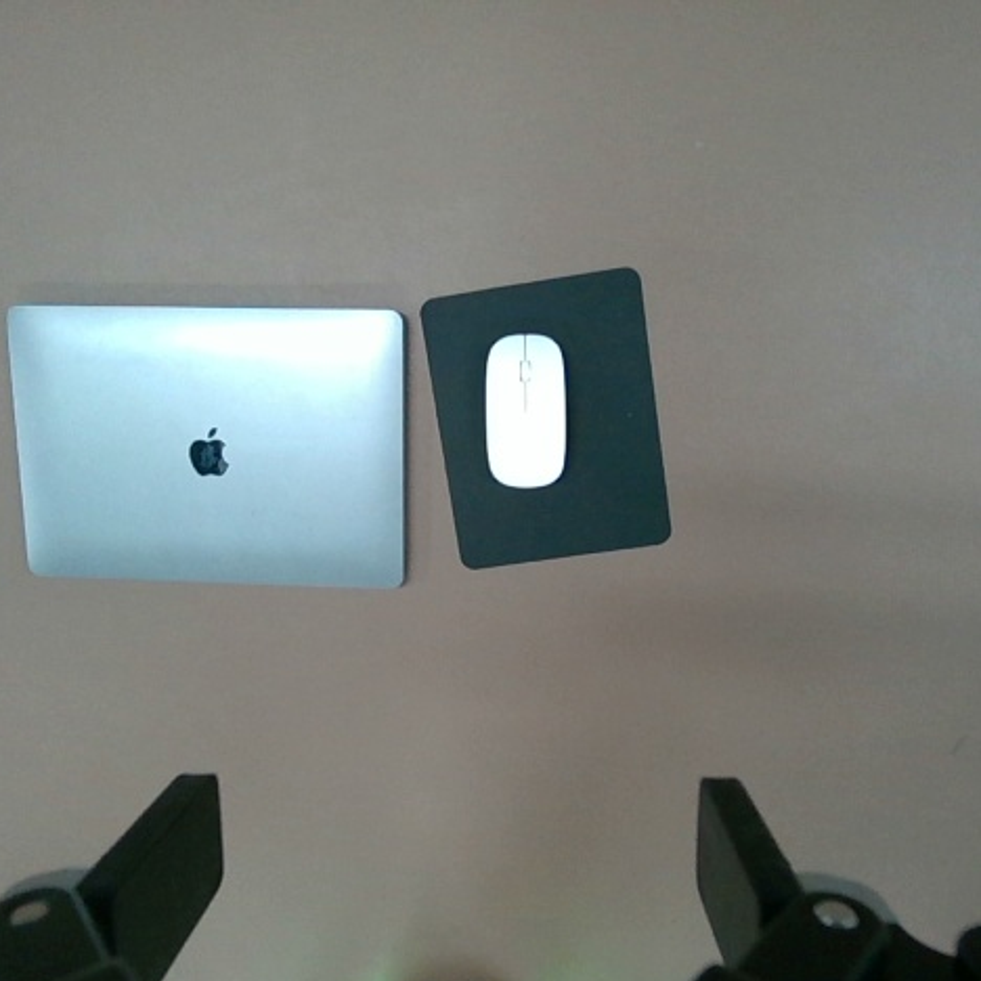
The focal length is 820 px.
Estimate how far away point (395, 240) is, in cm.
59.9
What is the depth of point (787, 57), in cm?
56.7
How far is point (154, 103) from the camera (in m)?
0.589
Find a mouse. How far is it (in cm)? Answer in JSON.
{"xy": [525, 372], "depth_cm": 59.1}
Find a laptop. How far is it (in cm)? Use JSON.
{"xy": [221, 445], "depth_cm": 62.3}
